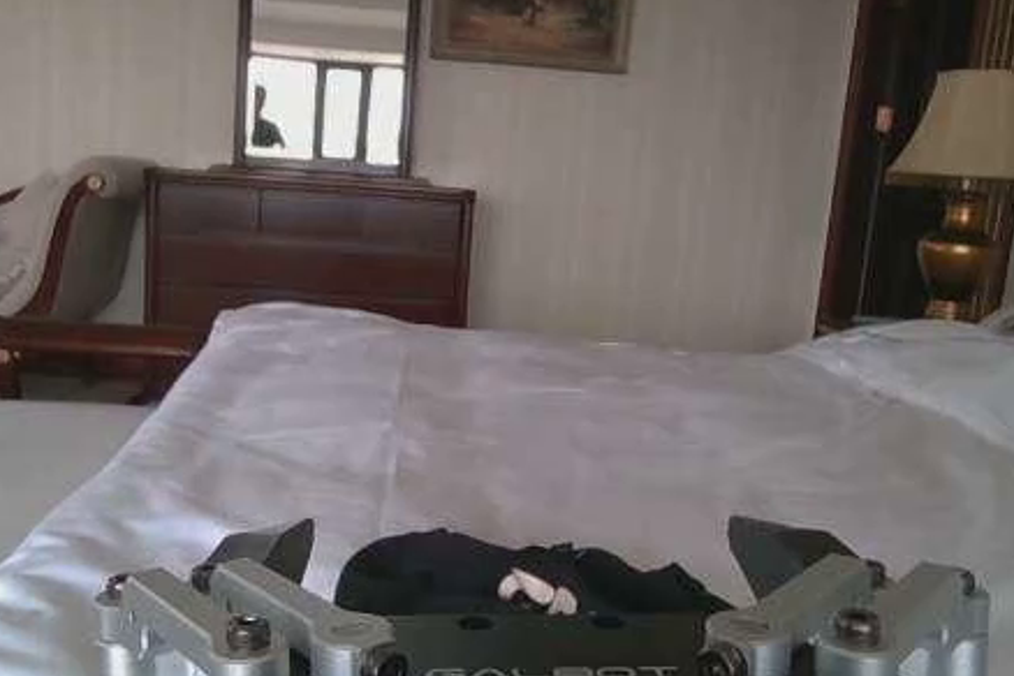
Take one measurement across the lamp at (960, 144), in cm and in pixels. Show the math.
Physical size ~ 55.9 cm
Edge pixels: (943, 72), (990, 263)
Size in pixels = sqrt((990 - 943)**2 + (263 - 72)**2) = 197 px
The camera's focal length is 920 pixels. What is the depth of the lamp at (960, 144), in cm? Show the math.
Distance = focal length * physical size / size in pixels = 920 * 55.9 / 197 = 261.1 cm
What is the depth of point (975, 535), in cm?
89.2
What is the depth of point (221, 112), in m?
3.638
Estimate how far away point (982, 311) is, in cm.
268.3
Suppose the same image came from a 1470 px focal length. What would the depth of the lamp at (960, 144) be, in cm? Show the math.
Distance = focal length * physical size / size in pixels = 1470 * 55.9 / 197 = 417.1 cm
